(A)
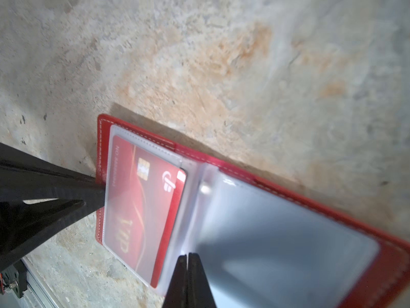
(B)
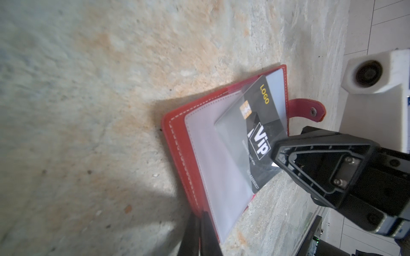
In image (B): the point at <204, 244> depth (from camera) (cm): 6
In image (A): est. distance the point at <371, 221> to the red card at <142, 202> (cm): 11
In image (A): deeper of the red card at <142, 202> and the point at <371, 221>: red card at <142, 202>
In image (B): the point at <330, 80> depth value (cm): 33
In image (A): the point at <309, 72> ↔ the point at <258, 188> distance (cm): 5
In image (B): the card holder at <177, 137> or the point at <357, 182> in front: card holder at <177, 137>
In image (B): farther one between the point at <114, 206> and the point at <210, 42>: point at <210, 42>
